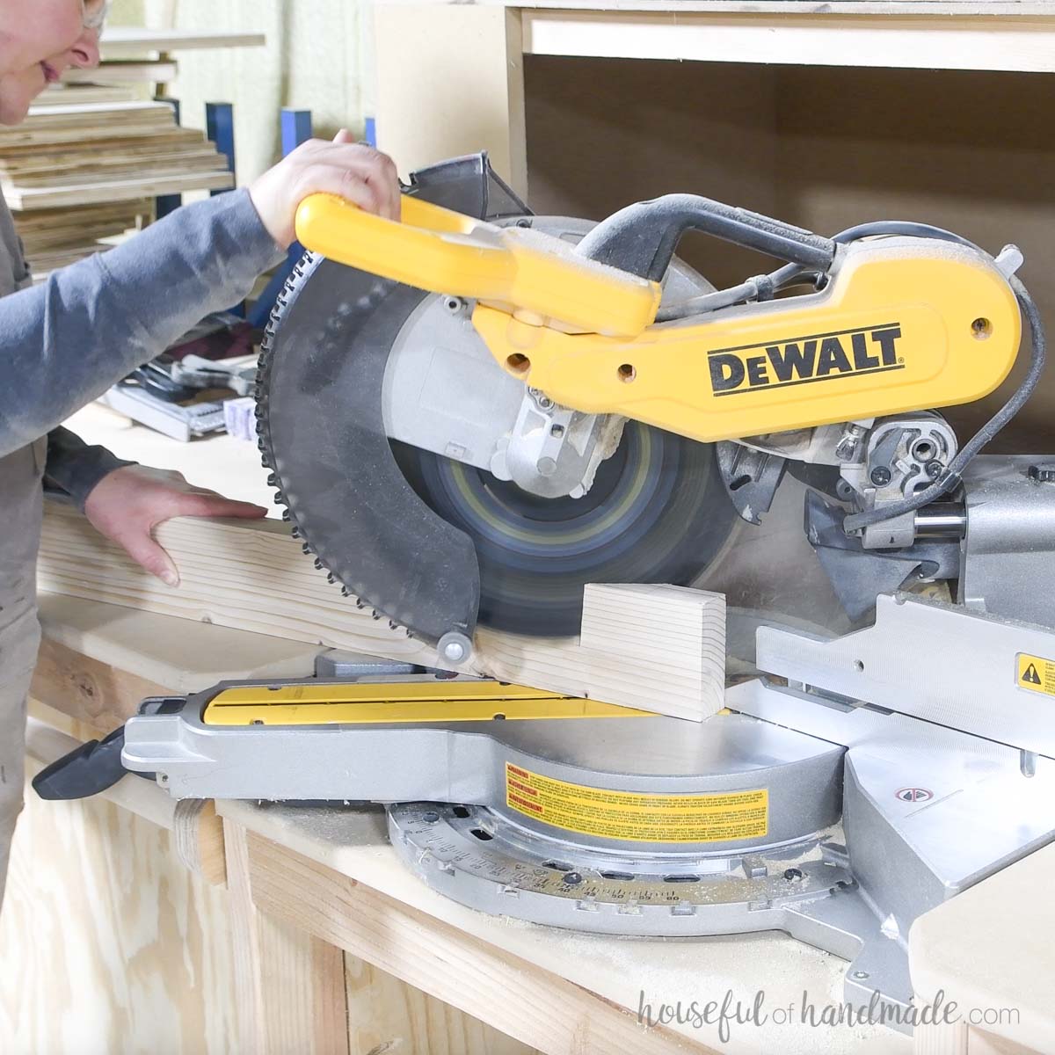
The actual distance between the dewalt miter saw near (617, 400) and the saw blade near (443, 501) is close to 0.6 feet.
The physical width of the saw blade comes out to 1.0 feet.
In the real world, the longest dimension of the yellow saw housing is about 1.4 feet.
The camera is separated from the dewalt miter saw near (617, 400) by 4.1 feet.
